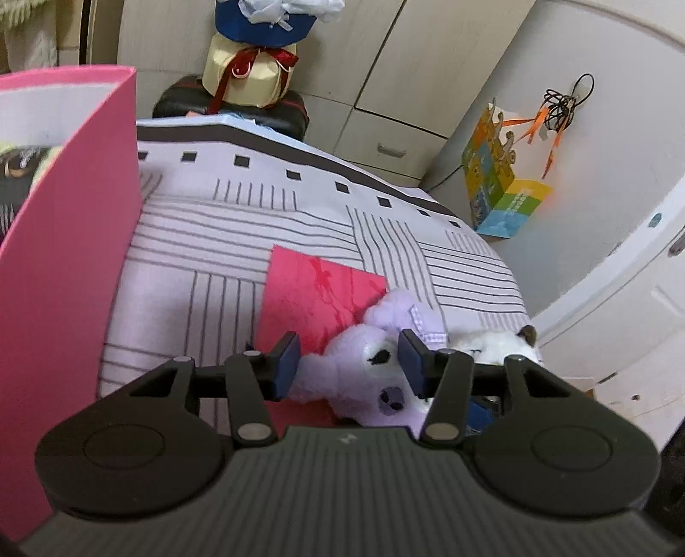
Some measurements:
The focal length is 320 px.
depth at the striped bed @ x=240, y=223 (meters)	0.24
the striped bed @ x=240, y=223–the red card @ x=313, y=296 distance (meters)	0.09
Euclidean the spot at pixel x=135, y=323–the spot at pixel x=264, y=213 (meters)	0.14
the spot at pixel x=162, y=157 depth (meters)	0.26
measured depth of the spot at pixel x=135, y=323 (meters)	0.16
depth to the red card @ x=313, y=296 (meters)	0.19
